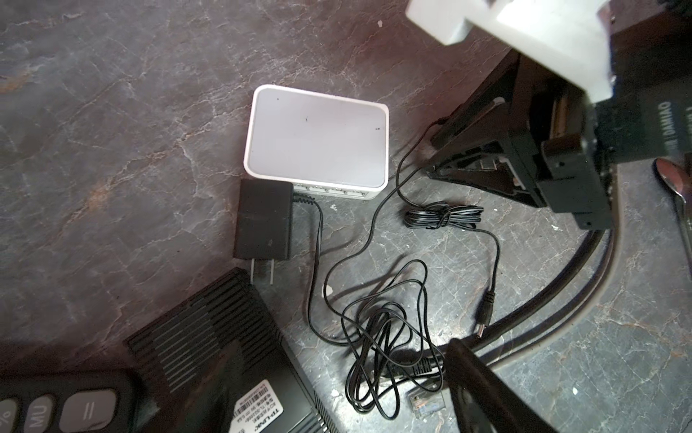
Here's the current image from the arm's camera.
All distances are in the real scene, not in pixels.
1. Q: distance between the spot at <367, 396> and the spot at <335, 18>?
293 millimeters
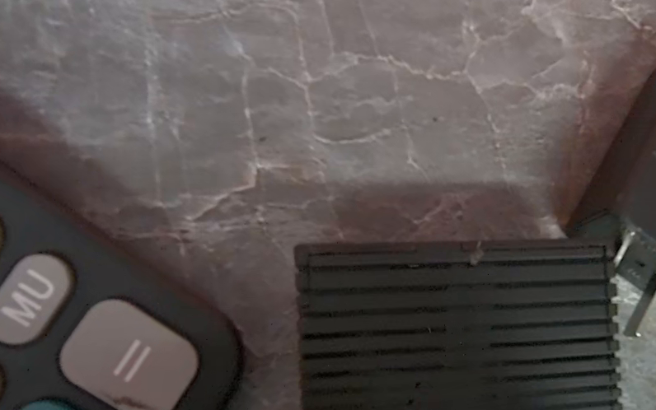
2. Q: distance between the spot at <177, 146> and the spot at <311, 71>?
36 millimeters
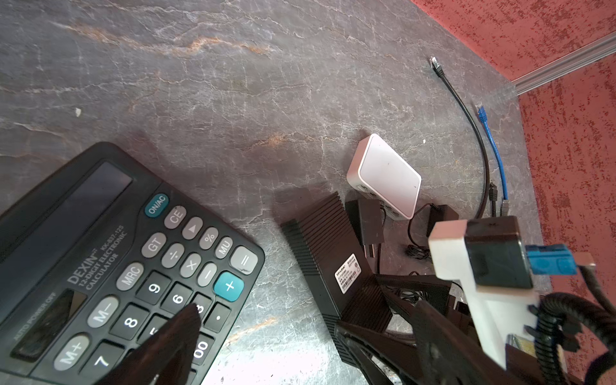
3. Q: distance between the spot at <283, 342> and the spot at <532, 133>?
860 millimeters
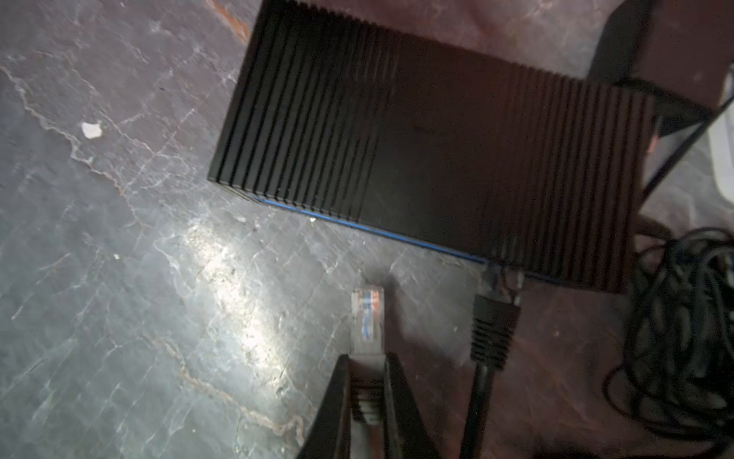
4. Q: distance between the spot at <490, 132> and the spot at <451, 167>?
18 millimeters
